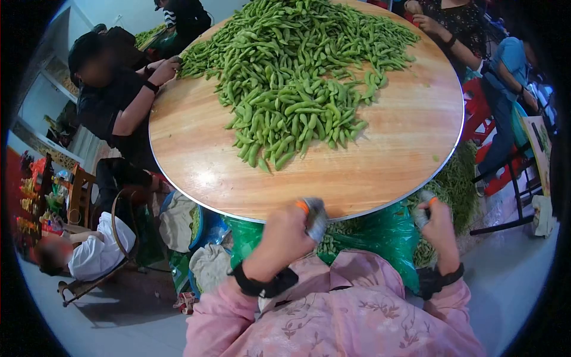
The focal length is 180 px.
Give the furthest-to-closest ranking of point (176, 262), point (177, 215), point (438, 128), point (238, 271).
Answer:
1. point (177, 215)
2. point (176, 262)
3. point (438, 128)
4. point (238, 271)

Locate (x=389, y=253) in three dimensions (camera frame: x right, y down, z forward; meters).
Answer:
(0.275, 0.205, 0.391)

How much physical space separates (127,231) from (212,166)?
35.69 inches

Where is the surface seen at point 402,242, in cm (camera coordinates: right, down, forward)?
(32.6, 18.7, 40.7)

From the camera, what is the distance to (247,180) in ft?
1.15

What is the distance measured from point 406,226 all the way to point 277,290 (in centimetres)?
40.1

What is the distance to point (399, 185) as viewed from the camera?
0.948ft

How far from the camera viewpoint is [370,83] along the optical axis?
358 mm

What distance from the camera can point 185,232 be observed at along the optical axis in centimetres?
98.1

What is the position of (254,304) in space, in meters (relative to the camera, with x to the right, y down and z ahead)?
(-0.049, 0.211, 0.243)

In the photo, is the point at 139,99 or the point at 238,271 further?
the point at 139,99

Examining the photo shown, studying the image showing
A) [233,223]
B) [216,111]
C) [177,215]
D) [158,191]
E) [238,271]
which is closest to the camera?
[238,271]

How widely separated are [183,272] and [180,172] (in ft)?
2.69

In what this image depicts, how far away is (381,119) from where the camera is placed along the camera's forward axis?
33.2 centimetres

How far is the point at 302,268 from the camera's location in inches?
16.02

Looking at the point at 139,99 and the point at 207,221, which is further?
the point at 207,221

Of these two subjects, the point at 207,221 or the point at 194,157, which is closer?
the point at 194,157

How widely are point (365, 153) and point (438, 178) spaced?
0.81 m

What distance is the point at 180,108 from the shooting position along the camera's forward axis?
482 mm

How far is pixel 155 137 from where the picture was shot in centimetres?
46.8

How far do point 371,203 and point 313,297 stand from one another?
191 mm

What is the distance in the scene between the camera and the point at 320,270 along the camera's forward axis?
377mm

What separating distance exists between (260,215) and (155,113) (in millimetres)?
540
